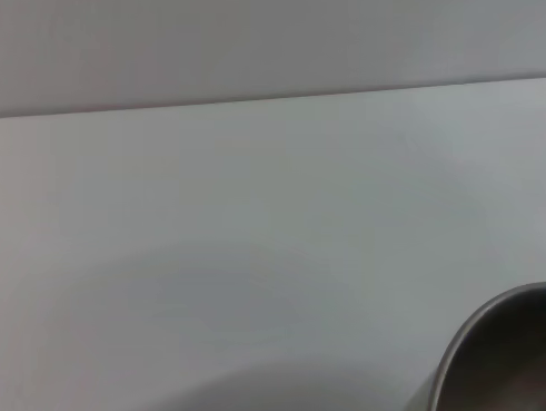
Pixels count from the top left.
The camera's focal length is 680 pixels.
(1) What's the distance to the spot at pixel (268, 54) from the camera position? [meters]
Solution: 0.409 meters from the camera.
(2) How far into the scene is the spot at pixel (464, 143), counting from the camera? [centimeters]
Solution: The camera is 47.2 centimeters from the spot at pixel (464, 143).
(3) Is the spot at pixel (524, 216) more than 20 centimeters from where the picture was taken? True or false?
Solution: True
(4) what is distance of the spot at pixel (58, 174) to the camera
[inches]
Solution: The camera is 13.8 inches from the spot at pixel (58, 174).
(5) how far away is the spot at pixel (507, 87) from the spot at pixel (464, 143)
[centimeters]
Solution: ~9.0 centimeters
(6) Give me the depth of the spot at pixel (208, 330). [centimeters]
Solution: It's roughly 32.2 centimeters from the lens.
